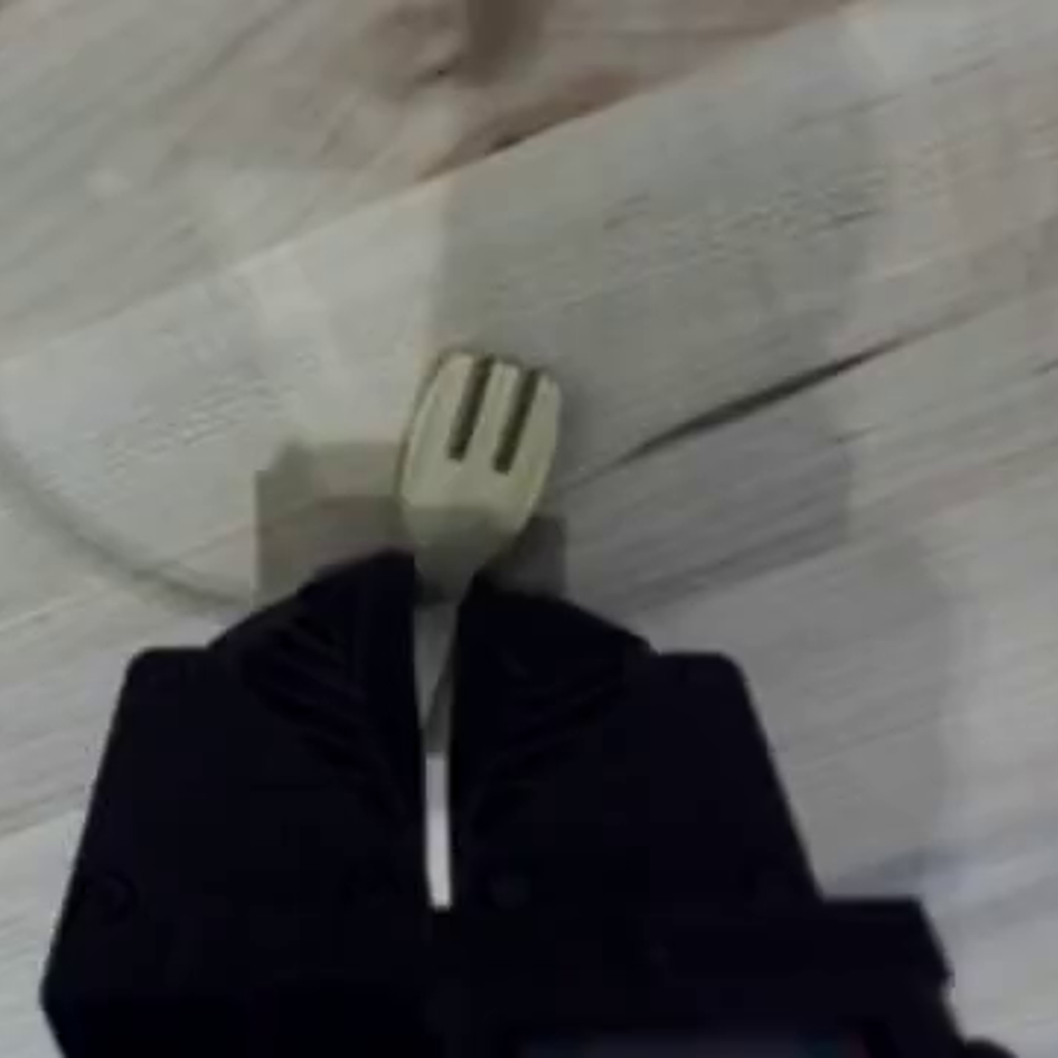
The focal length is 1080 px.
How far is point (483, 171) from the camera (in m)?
0.178
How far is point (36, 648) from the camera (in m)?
0.210
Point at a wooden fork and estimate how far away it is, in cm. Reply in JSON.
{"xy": [465, 462], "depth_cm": 19.3}
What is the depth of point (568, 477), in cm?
19.8
